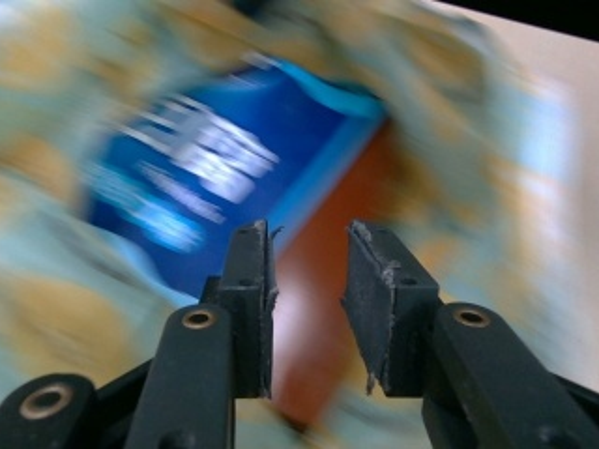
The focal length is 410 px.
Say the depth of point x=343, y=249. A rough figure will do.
Maybe 180 mm.
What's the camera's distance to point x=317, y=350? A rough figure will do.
About 160 mm.
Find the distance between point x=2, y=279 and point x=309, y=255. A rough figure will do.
Straight line: 125 mm.
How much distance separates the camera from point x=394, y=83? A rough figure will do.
The depth is 205 mm.
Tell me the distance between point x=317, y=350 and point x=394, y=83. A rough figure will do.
Just about 135 mm.
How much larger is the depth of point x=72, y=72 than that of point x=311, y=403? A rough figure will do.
Point x=72, y=72 sits 38 mm further back.
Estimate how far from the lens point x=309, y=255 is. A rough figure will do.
Roughly 177 mm.
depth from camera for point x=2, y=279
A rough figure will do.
It's about 154 mm away.
